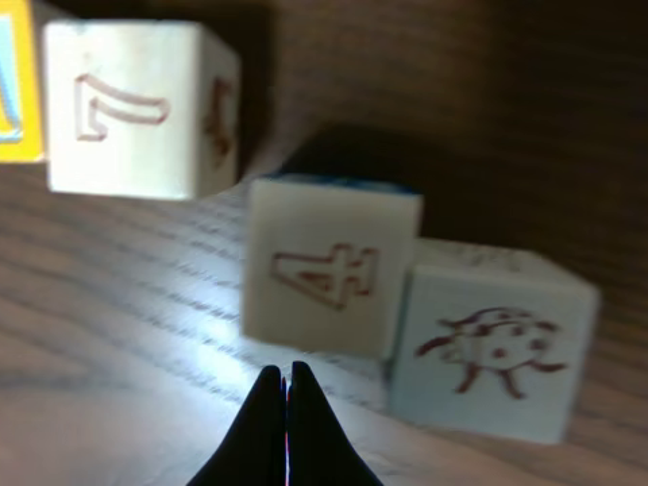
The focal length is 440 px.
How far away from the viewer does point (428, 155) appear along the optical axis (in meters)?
0.10

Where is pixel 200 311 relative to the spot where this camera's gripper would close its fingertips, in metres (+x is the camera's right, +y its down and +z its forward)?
(-0.022, -0.017, 0.017)

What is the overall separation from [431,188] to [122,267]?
0.263ft

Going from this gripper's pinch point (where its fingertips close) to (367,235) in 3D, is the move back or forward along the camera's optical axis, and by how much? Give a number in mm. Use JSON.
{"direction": "back", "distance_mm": 19}

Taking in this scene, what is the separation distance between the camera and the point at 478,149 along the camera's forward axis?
101mm

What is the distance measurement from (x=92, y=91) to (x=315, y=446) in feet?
0.23

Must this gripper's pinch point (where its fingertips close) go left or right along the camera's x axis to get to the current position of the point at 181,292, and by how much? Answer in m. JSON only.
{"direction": "left", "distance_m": 0.027}

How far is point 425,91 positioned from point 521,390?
63 mm

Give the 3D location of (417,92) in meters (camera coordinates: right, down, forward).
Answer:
(0.020, -0.033, 0.099)

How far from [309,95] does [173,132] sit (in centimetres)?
3.8

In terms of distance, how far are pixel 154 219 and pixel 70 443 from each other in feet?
0.24

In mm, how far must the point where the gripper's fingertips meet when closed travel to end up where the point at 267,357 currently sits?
20

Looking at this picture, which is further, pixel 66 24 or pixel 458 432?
pixel 458 432

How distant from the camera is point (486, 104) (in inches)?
3.91

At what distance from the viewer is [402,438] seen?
0.12 metres

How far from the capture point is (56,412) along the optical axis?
4.72 inches

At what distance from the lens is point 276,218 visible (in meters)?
0.08

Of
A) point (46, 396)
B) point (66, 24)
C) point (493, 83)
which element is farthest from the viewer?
point (46, 396)

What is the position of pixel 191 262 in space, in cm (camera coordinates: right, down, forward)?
(-3.4, 0.5, 10.9)

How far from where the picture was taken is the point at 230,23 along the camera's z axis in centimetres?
9.7

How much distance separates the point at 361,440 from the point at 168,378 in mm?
54

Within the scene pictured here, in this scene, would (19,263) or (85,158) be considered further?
(19,263)

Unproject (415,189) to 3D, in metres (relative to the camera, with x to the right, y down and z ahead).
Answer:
(0.021, -0.012, 0.104)

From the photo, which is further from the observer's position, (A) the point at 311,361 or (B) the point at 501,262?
(A) the point at 311,361

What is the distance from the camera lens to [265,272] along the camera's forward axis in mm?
78

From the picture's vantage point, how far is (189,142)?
7.5cm

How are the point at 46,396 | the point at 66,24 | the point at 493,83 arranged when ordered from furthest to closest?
the point at 46,396 > the point at 493,83 > the point at 66,24
